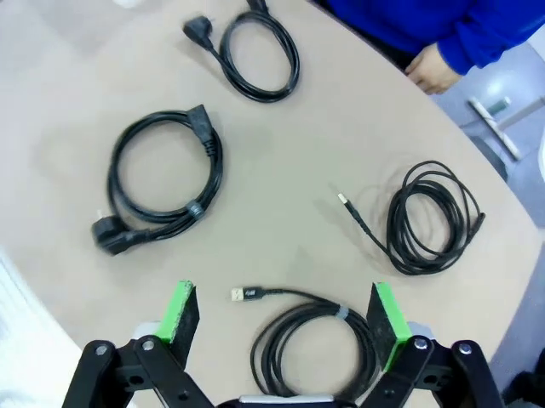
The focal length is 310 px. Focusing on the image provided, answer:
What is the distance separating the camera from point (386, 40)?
1.750 feet

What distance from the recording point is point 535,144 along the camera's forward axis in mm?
1558

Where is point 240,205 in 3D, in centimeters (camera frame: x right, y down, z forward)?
(-3.9, -0.8, 35.2)

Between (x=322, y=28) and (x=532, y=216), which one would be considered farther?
(x=532, y=216)

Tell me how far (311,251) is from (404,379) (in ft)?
0.906

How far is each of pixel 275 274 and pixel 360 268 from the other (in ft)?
0.338

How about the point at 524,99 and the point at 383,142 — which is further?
the point at 524,99

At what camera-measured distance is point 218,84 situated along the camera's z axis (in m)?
0.374

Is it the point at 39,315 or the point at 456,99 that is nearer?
the point at 39,315

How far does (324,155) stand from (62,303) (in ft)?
1.243

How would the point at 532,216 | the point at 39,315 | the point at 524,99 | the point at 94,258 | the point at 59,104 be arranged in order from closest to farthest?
the point at 94,258, the point at 59,104, the point at 39,315, the point at 532,216, the point at 524,99

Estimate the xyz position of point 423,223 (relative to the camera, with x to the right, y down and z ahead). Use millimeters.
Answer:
(198, 14, 377)

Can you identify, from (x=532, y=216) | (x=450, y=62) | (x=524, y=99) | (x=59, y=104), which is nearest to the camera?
(x=59, y=104)

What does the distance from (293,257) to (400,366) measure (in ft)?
0.876

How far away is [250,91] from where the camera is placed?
0.369m

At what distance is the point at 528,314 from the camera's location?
128.3 centimetres

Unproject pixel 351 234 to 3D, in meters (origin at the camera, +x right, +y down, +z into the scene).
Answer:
(0.093, 0.026, 0.362)

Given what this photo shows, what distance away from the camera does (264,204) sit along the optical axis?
356 mm

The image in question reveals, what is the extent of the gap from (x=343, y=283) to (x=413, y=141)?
0.726 feet

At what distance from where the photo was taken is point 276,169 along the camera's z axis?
364mm

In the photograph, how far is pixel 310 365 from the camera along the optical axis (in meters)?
0.330

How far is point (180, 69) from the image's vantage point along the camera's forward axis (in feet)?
1.221

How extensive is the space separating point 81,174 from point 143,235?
0.128 meters
